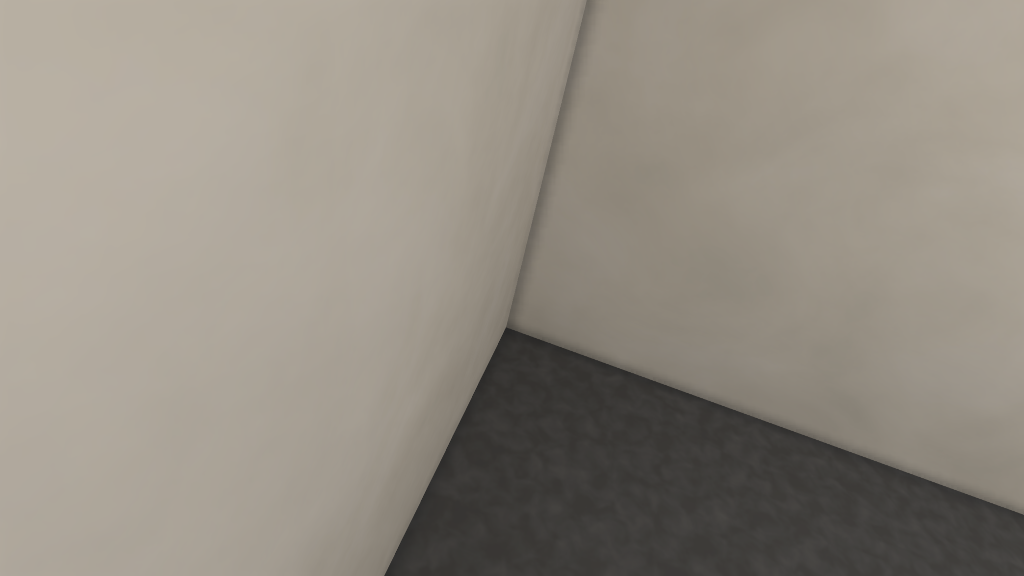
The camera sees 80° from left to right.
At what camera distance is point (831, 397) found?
1.480m

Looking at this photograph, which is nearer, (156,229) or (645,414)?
(156,229)

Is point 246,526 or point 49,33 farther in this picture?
point 246,526

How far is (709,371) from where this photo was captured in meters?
1.549

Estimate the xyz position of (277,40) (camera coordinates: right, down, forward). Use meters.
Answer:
(-0.113, -0.119, 0.294)

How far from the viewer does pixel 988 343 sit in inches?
50.20

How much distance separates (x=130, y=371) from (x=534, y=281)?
1298mm

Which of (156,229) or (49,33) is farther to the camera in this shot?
(156,229)

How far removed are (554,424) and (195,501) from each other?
3.765 ft

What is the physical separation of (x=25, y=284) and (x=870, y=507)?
1.685 m

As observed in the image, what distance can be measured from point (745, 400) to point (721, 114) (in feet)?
2.516

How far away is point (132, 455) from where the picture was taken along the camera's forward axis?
0.969 ft

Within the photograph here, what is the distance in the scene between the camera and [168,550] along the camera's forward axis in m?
0.358

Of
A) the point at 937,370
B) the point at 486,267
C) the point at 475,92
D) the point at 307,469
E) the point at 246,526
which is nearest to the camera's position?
the point at 246,526

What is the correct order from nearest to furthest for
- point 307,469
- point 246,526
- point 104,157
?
point 104,157
point 246,526
point 307,469

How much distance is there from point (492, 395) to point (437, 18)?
112.2cm

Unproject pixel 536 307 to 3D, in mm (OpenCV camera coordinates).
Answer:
(64, 51, 1600)

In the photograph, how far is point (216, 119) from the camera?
27.2 centimetres

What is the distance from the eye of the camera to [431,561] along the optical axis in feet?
3.823

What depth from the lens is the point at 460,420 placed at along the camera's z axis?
1420 mm

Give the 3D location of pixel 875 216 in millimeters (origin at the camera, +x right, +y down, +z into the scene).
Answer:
(711, -140, 1192)

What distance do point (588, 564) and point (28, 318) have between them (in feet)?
3.886

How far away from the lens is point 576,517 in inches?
50.74
